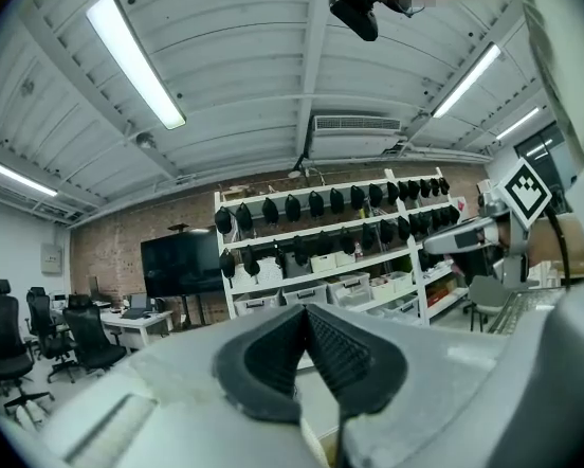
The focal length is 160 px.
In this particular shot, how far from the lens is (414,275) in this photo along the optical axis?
1.480 metres

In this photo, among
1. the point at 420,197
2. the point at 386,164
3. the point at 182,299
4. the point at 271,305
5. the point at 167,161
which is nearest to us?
the point at 271,305

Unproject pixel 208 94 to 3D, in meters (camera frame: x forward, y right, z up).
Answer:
(1.187, -0.866, 1.393)

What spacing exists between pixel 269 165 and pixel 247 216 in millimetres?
1095

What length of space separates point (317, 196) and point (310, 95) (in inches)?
40.05

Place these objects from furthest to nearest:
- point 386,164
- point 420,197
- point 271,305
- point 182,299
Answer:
point 386,164
point 420,197
point 182,299
point 271,305

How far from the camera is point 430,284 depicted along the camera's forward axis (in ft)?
6.038

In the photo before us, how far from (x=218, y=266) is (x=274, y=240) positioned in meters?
0.720

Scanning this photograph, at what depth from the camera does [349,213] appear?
2.180m

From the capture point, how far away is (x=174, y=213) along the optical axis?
219.2 cm

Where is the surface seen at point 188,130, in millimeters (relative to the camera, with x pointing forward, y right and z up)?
(1586, -1315, 1271)

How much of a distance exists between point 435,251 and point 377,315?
162.8 cm

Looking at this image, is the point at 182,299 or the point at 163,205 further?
the point at 163,205

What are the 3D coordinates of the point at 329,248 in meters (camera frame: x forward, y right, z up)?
(1.478, 0.353, -0.137)

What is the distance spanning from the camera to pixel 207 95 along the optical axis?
1.194 m

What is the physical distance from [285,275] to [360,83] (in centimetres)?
223.7

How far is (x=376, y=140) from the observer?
73.34 inches

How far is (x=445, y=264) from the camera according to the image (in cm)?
154.2

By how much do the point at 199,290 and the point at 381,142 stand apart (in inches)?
121.23

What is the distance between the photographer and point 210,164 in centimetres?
235.9

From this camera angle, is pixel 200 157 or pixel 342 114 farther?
pixel 200 157

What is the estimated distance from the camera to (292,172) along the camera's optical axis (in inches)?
69.96

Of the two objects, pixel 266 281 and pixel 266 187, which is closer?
pixel 266 281
